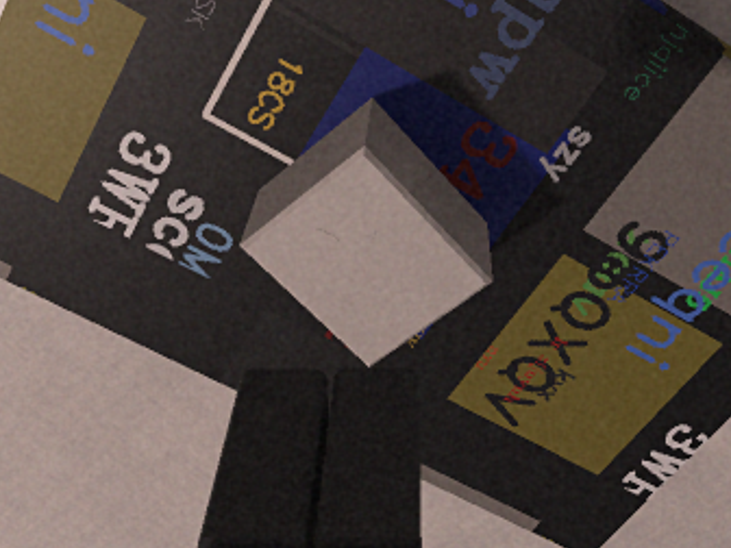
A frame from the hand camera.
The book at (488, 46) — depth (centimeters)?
Approximately 18.5 cm.
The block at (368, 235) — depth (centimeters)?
Approximately 17.9 cm.
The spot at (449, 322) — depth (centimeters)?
Approximately 21.8 cm.
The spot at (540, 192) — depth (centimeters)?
Approximately 20.0 cm.
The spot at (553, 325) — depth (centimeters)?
Approximately 21.7 cm.
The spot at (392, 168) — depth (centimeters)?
Approximately 17.6 cm.
